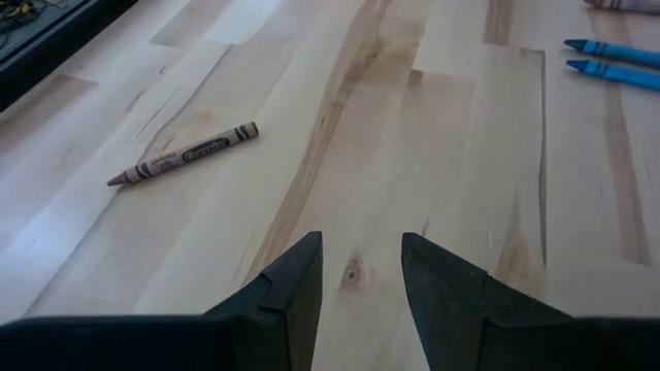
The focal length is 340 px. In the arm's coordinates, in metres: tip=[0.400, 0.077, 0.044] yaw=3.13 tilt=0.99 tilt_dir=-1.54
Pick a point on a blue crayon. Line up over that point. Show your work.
Blue crayon: pixel (617, 73)
Where the gripper would land: (362, 298)
Gap right in the image ≈ 0.170 m
Gap up in the image ≈ 0.138 m
Image right, in the arm's axes = (cos(yaw), sin(yaw)) = (cos(3.13), sin(3.13)) = (-1.000, 0.012)
Image up, in the arm's axes = (-sin(yaw), cos(yaw)) = (-0.012, -1.000)
Move = gap right × image right + gap up × image up = 0.170 × (-1.000, 0.012) + 0.138 × (-0.012, -1.000) = (-0.172, -0.136) m
New position = tip + move = (0.400, 0.077) + (-0.172, -0.136) = (0.228, -0.059) m
Distance to move = √((-0.172)² + (-0.136)²) = 0.219 m
Lined up to begin with (within 0.02 m)? 0.219 ≥ 0.02, so no
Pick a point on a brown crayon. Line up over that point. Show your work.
Brown crayon: pixel (166, 163)
Where the gripper would land: (362, 298)
Gap right in the image ≈ -0.112 m
Gap up in the image ≈ 0.079 m
Image right, in the arm's axes = (cos(yaw), sin(yaw)) = (cos(3.13), sin(3.13)) = (-1.000, 0.012)
Image up, in the arm's axes = (-sin(yaw), cos(yaw)) = (-0.012, -1.000)
Move = gap right × image right + gap up × image up = -0.112 × (-1.000, 0.012) + 0.079 × (-0.012, -1.000) = (0.111, -0.080) m
New position = tip + move = (0.400, 0.077) + (0.111, -0.080) = (0.511, -0.003) m
Distance to move = √(0.111² + (-0.080)²) = 0.137 m
Lined up to begin with (within 0.02 m)? 0.137 ≥ 0.02, so no
